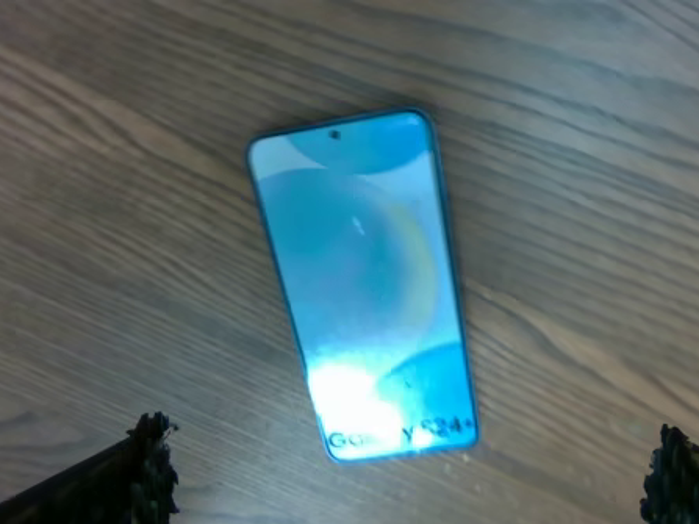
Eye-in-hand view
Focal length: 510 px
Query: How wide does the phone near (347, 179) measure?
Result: 2.9 inches
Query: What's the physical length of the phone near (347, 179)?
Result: 6.1 inches
